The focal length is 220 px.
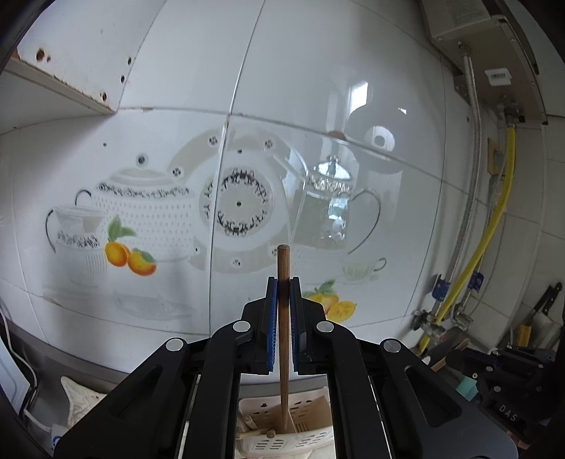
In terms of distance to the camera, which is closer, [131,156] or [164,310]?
[131,156]

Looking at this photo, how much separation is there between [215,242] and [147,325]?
143 millimetres

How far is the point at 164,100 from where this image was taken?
0.530 feet

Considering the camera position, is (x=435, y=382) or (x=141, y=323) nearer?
(x=435, y=382)

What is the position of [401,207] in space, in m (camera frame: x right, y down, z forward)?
(0.161, -0.028, 0.269)

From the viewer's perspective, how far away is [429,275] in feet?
1.076

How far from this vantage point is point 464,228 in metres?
0.270

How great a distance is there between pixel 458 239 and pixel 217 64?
0.422m

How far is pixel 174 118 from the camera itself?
6.71 inches

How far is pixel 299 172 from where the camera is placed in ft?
0.717

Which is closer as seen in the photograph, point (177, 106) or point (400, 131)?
point (177, 106)

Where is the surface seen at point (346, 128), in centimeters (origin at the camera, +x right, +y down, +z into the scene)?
(6.9, -11.3, 22.1)

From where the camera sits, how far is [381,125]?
232 mm

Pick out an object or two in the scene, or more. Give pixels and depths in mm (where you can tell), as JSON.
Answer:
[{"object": "white basket", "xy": [304, 441]}, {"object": "chopstick", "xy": [283, 335], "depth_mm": 120}]

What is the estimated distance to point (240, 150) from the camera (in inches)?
7.76

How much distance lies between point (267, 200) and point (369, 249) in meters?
0.148

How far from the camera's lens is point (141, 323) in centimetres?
20.5
